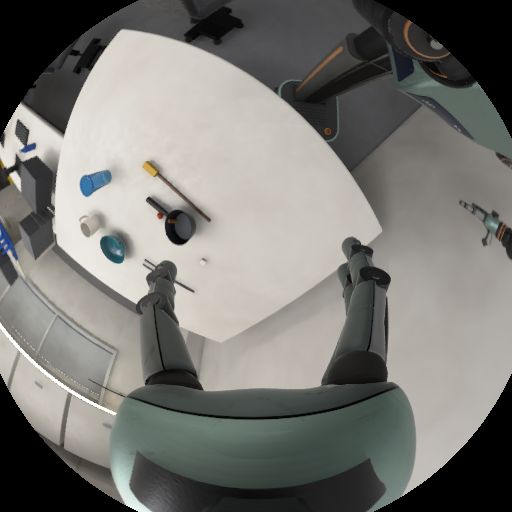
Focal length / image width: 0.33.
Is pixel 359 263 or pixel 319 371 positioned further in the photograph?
pixel 319 371

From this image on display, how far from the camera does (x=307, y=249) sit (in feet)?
2.117

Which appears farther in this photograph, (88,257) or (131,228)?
(88,257)

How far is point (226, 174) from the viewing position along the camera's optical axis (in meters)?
0.470

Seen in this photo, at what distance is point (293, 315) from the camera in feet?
3.210

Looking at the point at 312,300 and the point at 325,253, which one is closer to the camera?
the point at 325,253

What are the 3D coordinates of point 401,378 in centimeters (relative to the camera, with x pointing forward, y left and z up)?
(33.3, -52.8, -44.5)

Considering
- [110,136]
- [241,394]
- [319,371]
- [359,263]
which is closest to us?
[241,394]

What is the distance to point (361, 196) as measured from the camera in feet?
1.669

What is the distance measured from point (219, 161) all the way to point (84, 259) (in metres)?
0.979

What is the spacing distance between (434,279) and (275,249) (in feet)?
2.306

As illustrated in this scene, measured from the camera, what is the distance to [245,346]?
114.6 centimetres

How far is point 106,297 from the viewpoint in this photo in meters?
2.212

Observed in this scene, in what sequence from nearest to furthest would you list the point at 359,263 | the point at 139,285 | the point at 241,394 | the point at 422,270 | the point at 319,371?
the point at 241,394, the point at 359,263, the point at 422,270, the point at 319,371, the point at 139,285

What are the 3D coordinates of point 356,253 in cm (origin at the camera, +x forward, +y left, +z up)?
(9.3, -6.3, 0.2)

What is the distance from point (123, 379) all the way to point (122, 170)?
300.5 cm

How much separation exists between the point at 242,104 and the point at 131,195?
48.4 cm

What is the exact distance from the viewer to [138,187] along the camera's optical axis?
1.521 feet

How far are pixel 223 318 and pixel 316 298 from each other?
0.547 metres

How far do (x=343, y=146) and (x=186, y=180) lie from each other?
1.353m

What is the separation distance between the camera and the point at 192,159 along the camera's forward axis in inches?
17.03

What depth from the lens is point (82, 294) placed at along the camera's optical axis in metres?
1.829

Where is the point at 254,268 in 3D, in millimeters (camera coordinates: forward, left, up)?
(696, 6, -51)
